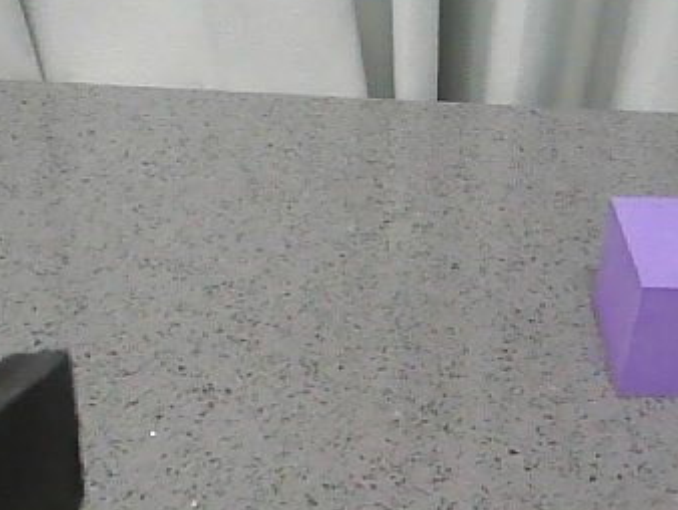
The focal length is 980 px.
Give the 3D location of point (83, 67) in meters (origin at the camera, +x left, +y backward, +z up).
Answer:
(0.156, -0.614, 0.115)

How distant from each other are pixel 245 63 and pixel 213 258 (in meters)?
0.17

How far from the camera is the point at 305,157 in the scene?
0.55m

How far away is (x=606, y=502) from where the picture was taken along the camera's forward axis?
366 millimetres

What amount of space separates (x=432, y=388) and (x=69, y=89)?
1.051 ft

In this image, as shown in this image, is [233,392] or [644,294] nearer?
[644,294]

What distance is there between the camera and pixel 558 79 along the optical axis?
0.63 meters

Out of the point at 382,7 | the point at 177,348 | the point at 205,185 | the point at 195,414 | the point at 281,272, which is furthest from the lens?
the point at 382,7

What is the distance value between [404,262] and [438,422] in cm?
10.2

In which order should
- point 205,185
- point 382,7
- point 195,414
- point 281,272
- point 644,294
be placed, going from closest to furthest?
point 644,294
point 195,414
point 281,272
point 205,185
point 382,7

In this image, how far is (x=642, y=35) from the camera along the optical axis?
580 mm

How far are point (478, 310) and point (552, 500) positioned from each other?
107 millimetres

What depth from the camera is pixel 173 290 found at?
1.520ft

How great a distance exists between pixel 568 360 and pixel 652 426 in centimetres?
4.6

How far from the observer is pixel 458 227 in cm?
49.9

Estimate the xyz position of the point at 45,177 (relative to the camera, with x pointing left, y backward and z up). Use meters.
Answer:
(0.154, -0.535, 0.041)

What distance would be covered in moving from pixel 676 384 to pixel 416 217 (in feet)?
0.53

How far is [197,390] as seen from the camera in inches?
16.31

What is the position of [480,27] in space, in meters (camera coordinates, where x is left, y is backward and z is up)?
(-0.088, -0.601, 0.142)

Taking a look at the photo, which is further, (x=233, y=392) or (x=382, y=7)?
(x=382, y=7)

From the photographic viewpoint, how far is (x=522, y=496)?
37.0cm

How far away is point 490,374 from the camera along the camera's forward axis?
419 millimetres
